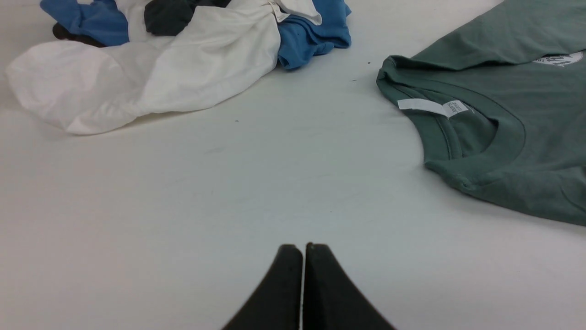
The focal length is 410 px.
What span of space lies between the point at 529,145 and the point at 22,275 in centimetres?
39.4

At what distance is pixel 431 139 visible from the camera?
359 millimetres

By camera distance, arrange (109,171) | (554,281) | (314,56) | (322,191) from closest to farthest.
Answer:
1. (554,281)
2. (322,191)
3. (109,171)
4. (314,56)

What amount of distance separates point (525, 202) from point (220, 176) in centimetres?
23.3

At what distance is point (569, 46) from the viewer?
1.531 ft

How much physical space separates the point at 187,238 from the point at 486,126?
0.868 ft

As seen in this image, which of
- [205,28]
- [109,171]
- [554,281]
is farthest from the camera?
[205,28]

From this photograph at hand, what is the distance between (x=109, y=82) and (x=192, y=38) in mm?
108

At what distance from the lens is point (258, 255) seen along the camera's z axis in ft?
0.932

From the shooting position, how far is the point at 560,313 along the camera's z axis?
24.0cm

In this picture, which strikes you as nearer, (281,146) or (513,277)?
(513,277)

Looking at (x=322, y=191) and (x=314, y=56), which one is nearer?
(x=322, y=191)

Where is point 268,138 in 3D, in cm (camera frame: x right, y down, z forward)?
(-2.4, -3.0, 38.5)

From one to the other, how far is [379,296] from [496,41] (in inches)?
14.31

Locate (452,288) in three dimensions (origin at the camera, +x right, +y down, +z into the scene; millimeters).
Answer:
(97, 73, 256)

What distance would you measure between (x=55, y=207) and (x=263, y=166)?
16.9 cm

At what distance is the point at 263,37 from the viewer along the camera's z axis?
461 millimetres

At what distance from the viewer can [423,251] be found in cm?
27.8

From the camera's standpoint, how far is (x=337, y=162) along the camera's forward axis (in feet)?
1.157

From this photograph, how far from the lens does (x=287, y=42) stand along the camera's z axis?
1.548ft

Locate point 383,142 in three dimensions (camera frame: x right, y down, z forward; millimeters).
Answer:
(79, -24, 369)

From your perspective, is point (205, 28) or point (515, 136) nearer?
point (515, 136)

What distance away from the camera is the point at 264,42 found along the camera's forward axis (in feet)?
1.509
